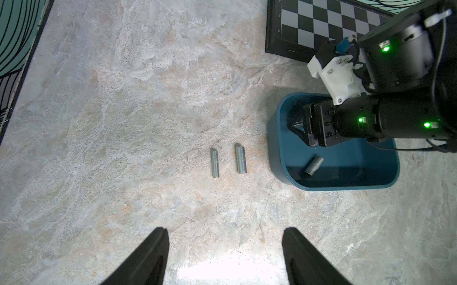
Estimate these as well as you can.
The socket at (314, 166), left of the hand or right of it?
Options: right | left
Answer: right
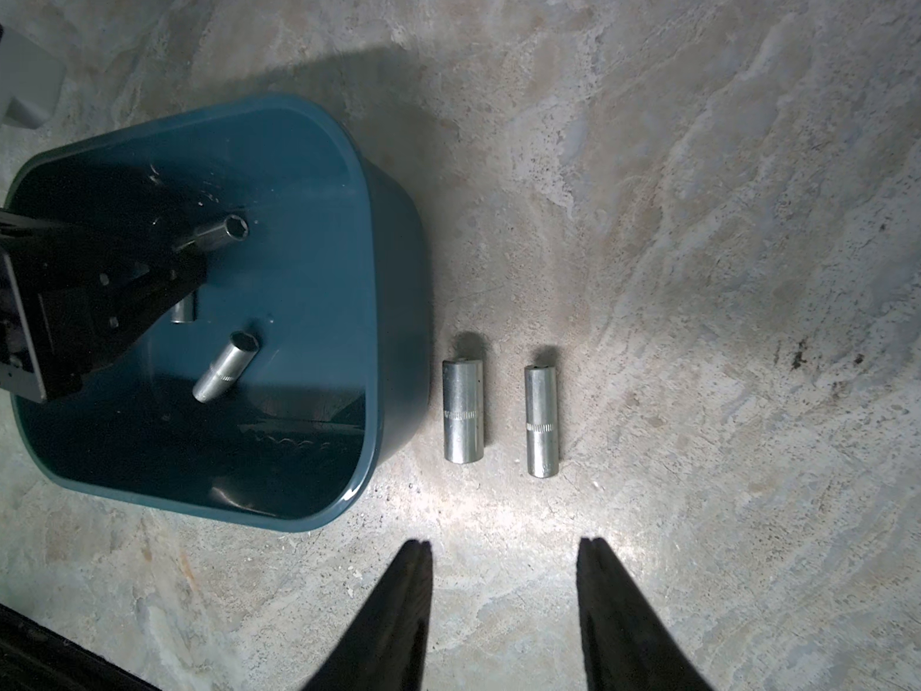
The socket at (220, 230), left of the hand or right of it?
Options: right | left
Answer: left
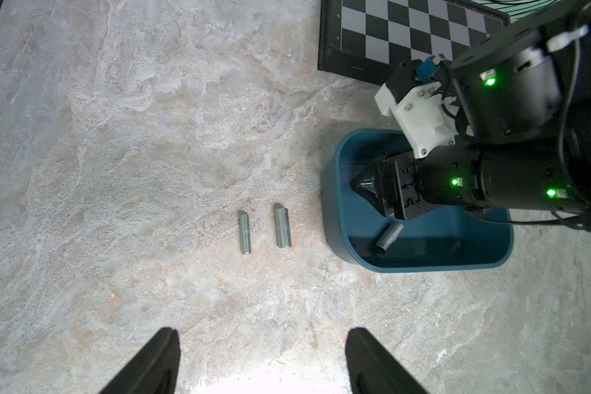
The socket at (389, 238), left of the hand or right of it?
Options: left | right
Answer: right
